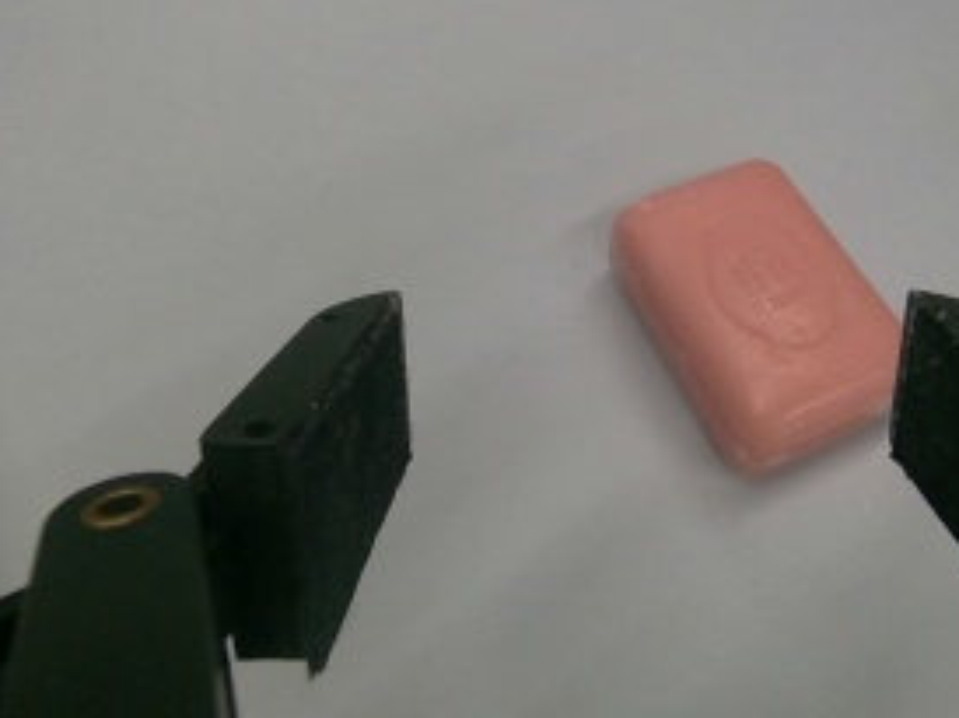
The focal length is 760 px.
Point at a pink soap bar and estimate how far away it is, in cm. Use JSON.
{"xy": [768, 320], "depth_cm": 18.6}
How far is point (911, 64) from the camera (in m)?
0.276
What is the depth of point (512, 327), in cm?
21.3
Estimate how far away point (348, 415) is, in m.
0.080
